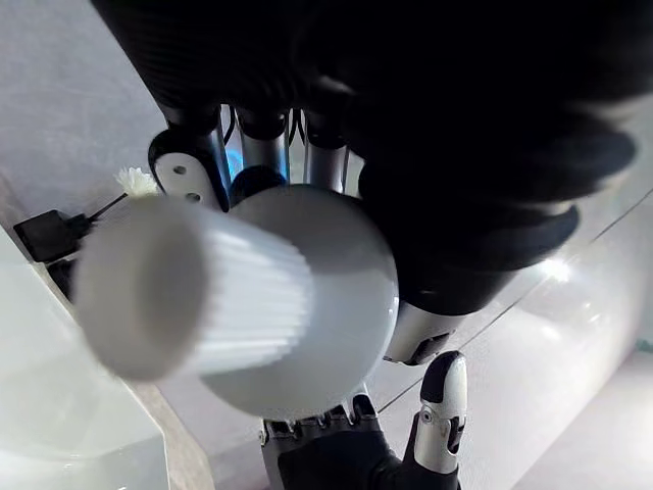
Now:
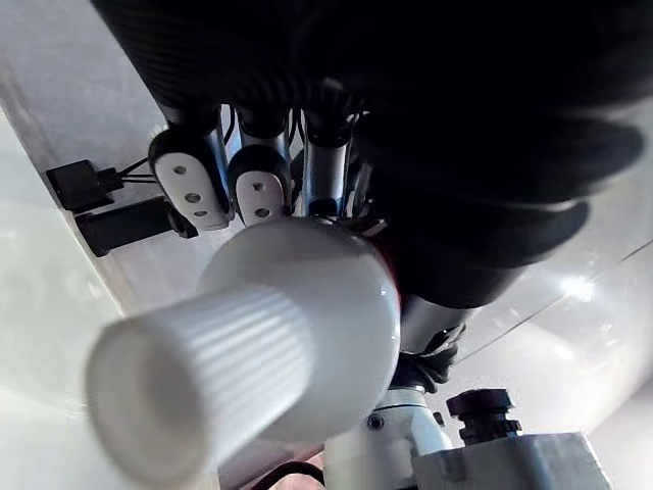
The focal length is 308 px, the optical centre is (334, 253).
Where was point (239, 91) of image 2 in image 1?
on the gripper
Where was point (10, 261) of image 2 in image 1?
out of view
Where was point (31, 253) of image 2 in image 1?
[1, 314]
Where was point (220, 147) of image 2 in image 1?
on the gripper
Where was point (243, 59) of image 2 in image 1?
on the gripper
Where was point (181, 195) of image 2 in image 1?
on the gripper
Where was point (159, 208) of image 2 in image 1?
hidden
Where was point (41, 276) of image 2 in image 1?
[13, 335]
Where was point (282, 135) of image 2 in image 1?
on the gripper
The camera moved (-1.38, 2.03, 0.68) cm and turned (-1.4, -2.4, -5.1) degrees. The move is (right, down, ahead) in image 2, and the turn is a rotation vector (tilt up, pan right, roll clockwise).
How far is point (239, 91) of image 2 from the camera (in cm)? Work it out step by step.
In image 1: it moves with the camera, so can't triangulate
Estimated depth: about 7.2 cm
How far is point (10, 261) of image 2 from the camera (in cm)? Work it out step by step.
In image 1: out of view, so can't triangulate
Estimated depth: about 25.5 cm
